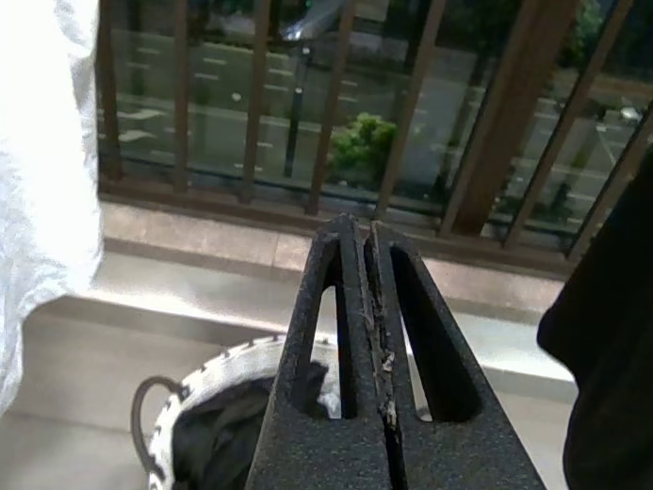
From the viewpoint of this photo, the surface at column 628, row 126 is 101.3 cm away.
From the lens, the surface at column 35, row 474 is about 105.1 cm away.
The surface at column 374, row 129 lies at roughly 106.9 cm from the camera.
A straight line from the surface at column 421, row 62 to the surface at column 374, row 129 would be 14.9 cm long.
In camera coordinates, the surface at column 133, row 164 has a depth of 116.3 cm.
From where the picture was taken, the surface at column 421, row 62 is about 96.5 cm away.
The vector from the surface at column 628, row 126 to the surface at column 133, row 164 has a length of 87.5 cm.
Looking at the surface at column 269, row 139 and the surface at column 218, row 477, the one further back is the surface at column 269, row 139.
